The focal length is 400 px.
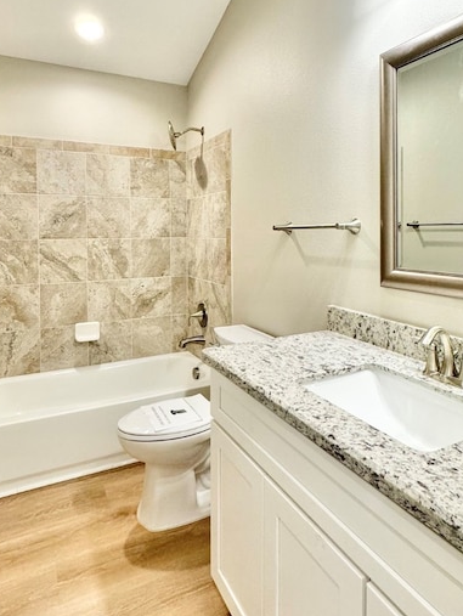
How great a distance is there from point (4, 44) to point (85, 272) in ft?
4.91

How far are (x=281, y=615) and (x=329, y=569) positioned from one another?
12.4 inches

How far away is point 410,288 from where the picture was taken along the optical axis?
124 cm

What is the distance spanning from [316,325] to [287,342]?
13.2 inches

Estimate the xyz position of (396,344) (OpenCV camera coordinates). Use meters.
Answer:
(0.53, 0.10, 1.29)

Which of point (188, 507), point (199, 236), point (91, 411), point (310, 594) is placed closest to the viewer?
point (310, 594)

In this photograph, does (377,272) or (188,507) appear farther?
(188,507)

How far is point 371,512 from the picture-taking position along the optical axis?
752mm

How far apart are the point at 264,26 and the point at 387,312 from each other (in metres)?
1.57

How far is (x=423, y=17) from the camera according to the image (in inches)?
41.5

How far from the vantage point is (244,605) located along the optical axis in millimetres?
1287

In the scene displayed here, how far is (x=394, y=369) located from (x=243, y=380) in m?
0.43

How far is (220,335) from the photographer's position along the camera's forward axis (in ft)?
7.20

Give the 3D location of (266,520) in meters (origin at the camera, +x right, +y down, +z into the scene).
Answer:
(0.10, 0.51, 1.11)

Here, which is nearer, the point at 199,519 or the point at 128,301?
the point at 199,519

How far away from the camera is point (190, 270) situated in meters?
3.11

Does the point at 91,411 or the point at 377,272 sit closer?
the point at 377,272

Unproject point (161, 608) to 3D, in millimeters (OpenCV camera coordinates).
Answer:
(-228, 989, 1588)

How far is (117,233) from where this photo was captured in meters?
2.90

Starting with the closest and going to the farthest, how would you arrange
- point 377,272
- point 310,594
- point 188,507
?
1. point 310,594
2. point 377,272
3. point 188,507

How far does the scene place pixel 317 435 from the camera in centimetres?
82

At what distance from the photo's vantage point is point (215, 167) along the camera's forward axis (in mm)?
2517

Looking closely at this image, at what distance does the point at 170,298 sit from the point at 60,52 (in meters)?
1.82
